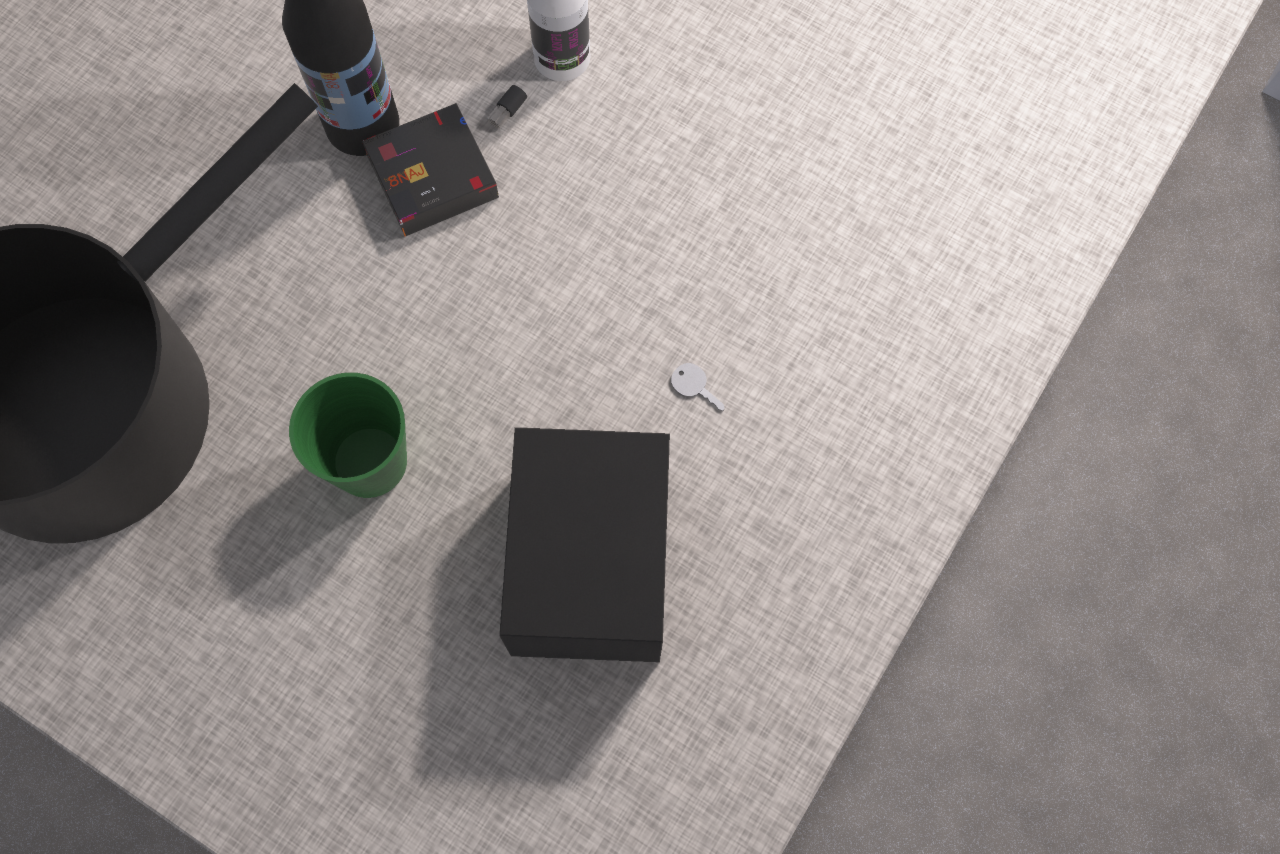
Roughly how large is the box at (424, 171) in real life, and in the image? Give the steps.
Physical span ≈ 8.0 cm
Opposite edges: (383, 189), (478, 149)
Apparent span = √((478 - 383)² + (189 - 149)²) = 103 px
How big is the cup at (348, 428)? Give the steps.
Physical span ≈ 8.4 cm
Opposite edges: (348, 372), (348, 492)
Apparent span = 492 - 372 = 120 px
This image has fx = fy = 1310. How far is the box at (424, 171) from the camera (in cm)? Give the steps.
Depth = focal length · physical span / apparent span = 1310 · 8.0 / 103 = 101.7 cm
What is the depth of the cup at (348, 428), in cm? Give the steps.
Depth = focal length · physical span / apparent span = 1310 · 8.4 / 120 = 91.7 cm
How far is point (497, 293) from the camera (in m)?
1.009
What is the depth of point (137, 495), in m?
0.915
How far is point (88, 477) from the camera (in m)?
0.846
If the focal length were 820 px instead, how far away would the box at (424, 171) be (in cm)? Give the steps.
Depth = focal length · physical span / apparent span = 820 · 8.0 / 103 = 63.7 cm
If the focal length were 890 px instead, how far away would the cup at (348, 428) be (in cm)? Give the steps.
Depth = focal length · physical span / apparent span = 890 · 8.4 / 120 = 62.3 cm
